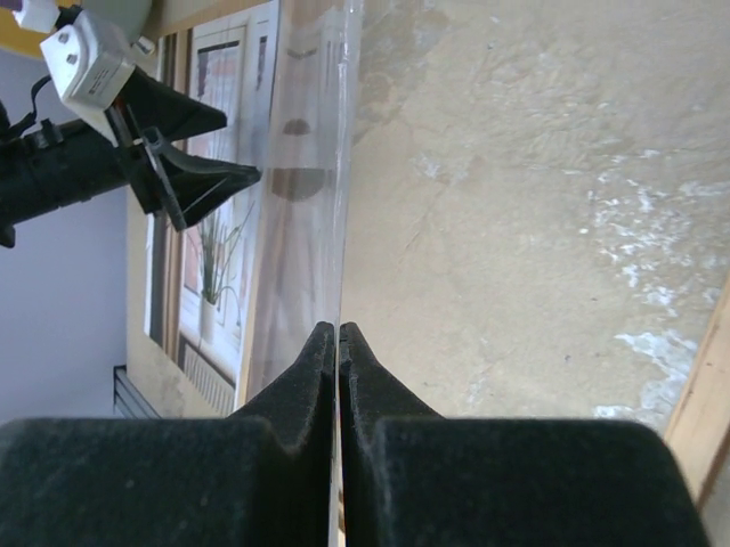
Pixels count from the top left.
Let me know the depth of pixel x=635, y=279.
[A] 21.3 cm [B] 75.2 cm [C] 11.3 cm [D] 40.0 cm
[A]
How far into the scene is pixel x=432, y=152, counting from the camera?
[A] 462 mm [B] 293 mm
[B]
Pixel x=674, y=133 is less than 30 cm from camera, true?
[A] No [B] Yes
[B]
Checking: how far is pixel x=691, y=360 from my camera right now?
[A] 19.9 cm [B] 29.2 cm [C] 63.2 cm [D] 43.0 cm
[A]
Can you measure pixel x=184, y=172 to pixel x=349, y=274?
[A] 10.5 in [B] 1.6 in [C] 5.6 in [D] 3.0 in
[C]
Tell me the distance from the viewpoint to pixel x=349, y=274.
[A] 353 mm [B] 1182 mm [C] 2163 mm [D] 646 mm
[A]
